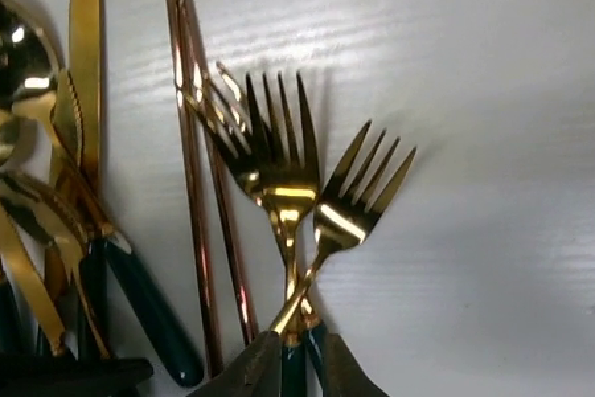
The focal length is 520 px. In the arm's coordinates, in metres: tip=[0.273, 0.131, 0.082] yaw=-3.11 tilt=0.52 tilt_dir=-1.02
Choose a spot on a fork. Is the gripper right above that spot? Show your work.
Fork: at (351, 208)
Spot straight below the gripper: (353, 257)
Error right in the image ~ -0.001 m
Error up in the image ~ 0.022 m
Image right, in the arm's axes = (cos(yaw), sin(yaw)) = (cos(-3.11), sin(-3.11)) = (-1.000, -0.032)
Image up, in the arm's axes = (-sin(yaw), cos(yaw)) = (0.032, -1.000)
Move = error right * image right + error up * image up = -0.001 * (-1.000, -0.032) + 0.022 * (0.032, -1.000) = (0.002, -0.022) m
New position = tip + move = (0.273, 0.131) + (0.002, -0.022) = (0.275, 0.109) m
Length of the move = sqrt(0.002**2 + (-0.022)**2) = 0.022 m
Lined up (within 0.02 m)? 0.022 >= 0.02, so no
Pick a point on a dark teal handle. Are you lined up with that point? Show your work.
Dark teal handle: at (295, 380)
Spot straight below the gripper: (353, 257)
Error right in the image ~ -0.024 m
Error up in the image ~ -0.059 m
Image right, in the arm's axes = (cos(yaw), sin(yaw)) = (cos(-3.11), sin(-3.11)) = (-1.000, -0.032)
Image up, in the arm's axes = (-sin(yaw), cos(yaw)) = (0.032, -1.000)
Move = error right * image right + error up * image up = -0.024 * (-1.000, -0.032) + (-0.059) * (0.032, -1.000) = (0.022, 0.060) m
New position = tip + move = (0.273, 0.131) + (0.022, 0.060) = (0.295, 0.191) m
Length of the move = sqrt(0.022**2 + 0.060**2) = 0.064 m
Lined up (within 0.02 m)? 0.064 >= 0.02, so no
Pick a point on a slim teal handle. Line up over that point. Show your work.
Slim teal handle: at (4, 312)
Spot straight below the gripper: (353, 257)
Error right in the image ~ -0.175 m
Error up in the image ~ -0.043 m
Image right, in the arm's axes = (cos(yaw), sin(yaw)) = (cos(-3.11), sin(-3.11)) = (-1.000, -0.032)
Image up, in the arm's axes = (-sin(yaw), cos(yaw)) = (0.032, -1.000)
Move = error right * image right + error up * image up = -0.175 * (-1.000, -0.032) + (-0.043) * (0.032, -1.000) = (0.174, 0.049) m
New position = tip + move = (0.273, 0.131) + (0.174, 0.049) = (0.447, 0.180) m
Length of the move = sqrt(0.174**2 + 0.049**2) = 0.181 m
Lined up before moving (within 0.02 m)? 0.181 >= 0.02, so no
